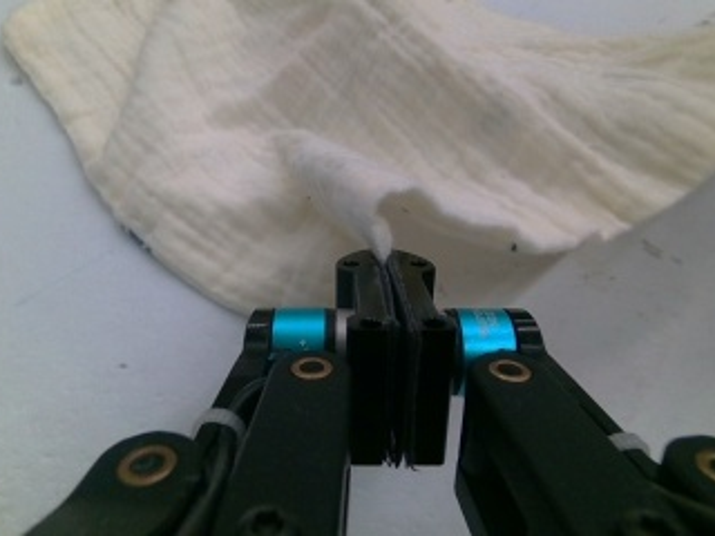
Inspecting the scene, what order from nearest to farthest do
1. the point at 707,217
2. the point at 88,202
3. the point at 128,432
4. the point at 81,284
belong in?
the point at 128,432, the point at 81,284, the point at 88,202, the point at 707,217

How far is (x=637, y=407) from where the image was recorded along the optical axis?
0.515ft

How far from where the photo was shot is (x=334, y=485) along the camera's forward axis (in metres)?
0.052

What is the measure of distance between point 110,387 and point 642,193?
0.169 metres

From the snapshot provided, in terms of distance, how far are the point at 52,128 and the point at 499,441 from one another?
216 mm

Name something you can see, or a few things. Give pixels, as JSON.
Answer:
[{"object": "cream cloth", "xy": [441, 123]}]

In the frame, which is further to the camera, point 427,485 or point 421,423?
point 427,485

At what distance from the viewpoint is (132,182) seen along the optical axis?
0.179 meters

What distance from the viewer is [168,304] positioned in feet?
0.513

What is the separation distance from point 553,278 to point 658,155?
0.053 m

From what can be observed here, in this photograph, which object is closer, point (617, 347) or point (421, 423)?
point (421, 423)

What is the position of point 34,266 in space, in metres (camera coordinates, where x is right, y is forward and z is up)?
(-0.109, 0.158, 0.000)

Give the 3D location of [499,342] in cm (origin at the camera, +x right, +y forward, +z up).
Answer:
(2.4, 8.4, -1.3)

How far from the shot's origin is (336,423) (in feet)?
0.200

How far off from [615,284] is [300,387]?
0.158m

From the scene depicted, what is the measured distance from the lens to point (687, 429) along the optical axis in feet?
0.506

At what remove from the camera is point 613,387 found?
160 millimetres

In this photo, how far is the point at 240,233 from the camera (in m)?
0.168
